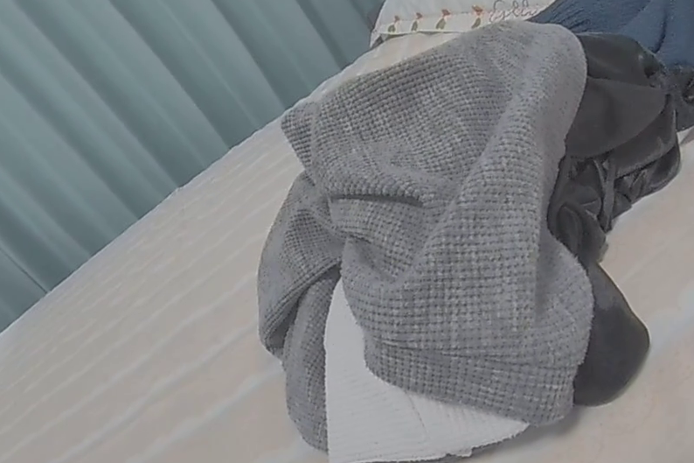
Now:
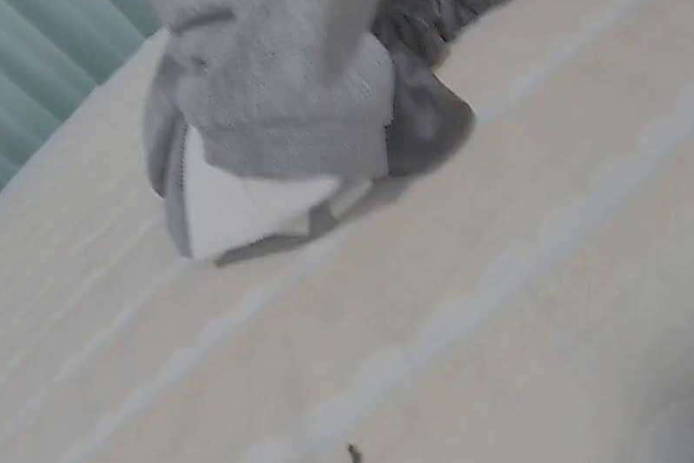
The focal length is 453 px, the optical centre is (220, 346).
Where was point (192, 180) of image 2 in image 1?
[338, 372]
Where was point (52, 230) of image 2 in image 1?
[130, 347]
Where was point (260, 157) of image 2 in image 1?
[445, 385]
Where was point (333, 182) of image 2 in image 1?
[522, 426]
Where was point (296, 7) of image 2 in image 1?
[509, 219]
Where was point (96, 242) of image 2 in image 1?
[187, 383]
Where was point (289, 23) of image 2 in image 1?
[502, 238]
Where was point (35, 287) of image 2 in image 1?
[110, 412]
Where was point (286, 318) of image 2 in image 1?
out of view
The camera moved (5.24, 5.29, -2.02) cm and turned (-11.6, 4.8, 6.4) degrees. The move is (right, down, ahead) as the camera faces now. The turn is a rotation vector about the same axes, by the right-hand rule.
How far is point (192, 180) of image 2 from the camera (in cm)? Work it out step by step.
In image 1: (338, 372)
Lens distortion: small
With the camera's turn undone = (338, 372) rotated by (11.6, -4.8, -6.4) degrees = (296, 269)
Shift in x = 296 - 192 = 104 px
Pixels from centre = 296 - 220 = 76 px
Depth = (focal length * move right - pixels from centre * move ahead) / shift = (453 * 5.24 - 76 * (-2.02)) / 104 = (2373.72 - (-153.52)) / 104 = 2527.24 / 104 = 24.3 cm
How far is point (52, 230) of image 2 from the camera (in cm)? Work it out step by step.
In image 1: (130, 347)
Lens distortion: too large to triangulate
Depth by eye ≈ 53.6 cm
